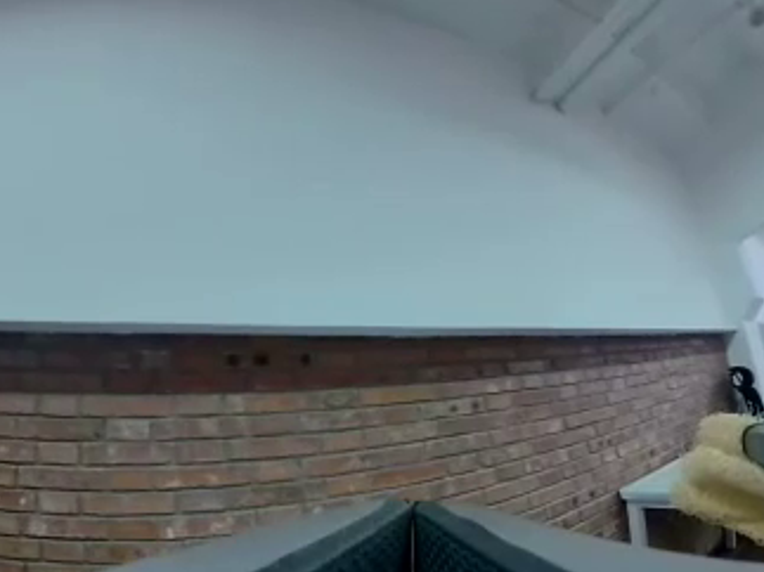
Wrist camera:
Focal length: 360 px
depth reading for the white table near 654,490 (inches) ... 47.1
